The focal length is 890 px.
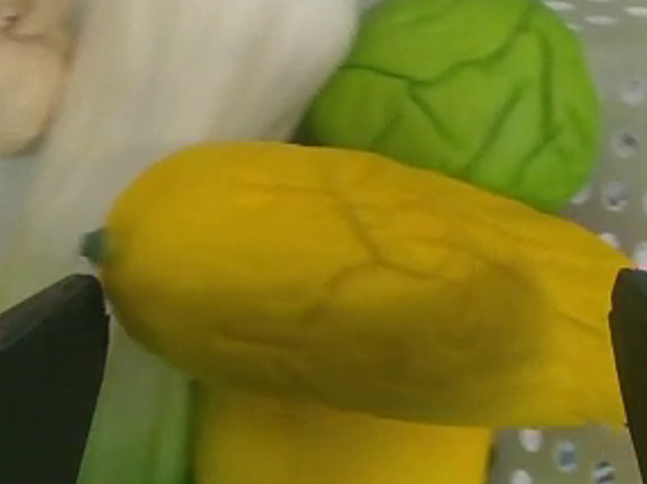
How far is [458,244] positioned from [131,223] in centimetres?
5.5

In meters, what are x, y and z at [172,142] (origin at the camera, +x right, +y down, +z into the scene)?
(-0.029, -0.020, 0.176)

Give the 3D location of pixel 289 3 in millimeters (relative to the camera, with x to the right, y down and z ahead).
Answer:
(-7, -48, 175)

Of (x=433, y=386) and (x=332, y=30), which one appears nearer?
(x=433, y=386)

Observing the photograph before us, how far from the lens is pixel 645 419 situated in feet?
0.414

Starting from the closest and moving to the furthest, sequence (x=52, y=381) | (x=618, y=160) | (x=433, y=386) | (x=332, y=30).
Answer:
(x=52, y=381) < (x=433, y=386) < (x=332, y=30) < (x=618, y=160)

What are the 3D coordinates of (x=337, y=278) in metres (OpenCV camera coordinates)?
(0.002, 0.006, 0.143)

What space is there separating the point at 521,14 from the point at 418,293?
8.0 cm

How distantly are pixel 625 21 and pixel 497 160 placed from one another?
0.069m

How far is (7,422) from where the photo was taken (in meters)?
0.116

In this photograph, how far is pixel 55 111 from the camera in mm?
189

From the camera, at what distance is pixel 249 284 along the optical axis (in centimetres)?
14.1

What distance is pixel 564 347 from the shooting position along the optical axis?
6.28 inches

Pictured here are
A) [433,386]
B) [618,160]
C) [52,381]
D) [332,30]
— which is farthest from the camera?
[618,160]

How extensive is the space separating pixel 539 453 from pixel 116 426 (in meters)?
0.135

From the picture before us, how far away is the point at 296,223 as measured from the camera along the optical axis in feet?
0.474

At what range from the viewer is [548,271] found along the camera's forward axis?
162mm

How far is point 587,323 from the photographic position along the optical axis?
16.3 centimetres

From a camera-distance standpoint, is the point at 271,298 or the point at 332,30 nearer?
the point at 271,298

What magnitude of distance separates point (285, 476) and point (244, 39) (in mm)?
88

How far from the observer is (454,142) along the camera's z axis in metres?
0.188

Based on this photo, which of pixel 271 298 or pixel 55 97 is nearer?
pixel 271 298

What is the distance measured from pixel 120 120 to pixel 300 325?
63 mm
